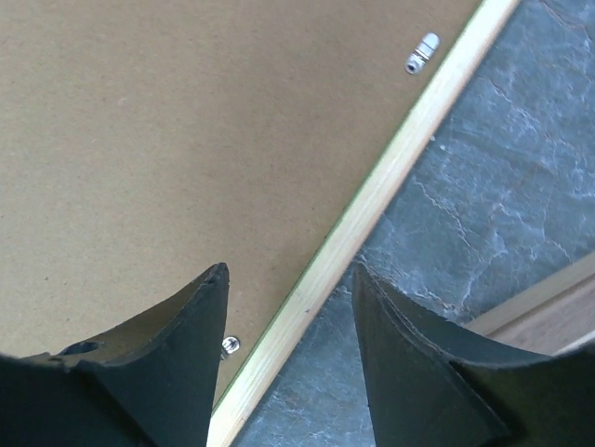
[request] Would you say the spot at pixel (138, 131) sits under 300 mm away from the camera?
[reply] Yes
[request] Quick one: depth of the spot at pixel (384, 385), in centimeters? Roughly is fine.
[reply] 10 cm
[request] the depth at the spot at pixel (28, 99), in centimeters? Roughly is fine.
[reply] 19 cm
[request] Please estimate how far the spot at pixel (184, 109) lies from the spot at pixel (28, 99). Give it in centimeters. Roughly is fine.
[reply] 7 cm
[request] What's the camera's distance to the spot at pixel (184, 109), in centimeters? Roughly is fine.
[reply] 20 cm
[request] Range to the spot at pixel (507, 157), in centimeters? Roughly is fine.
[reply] 22 cm
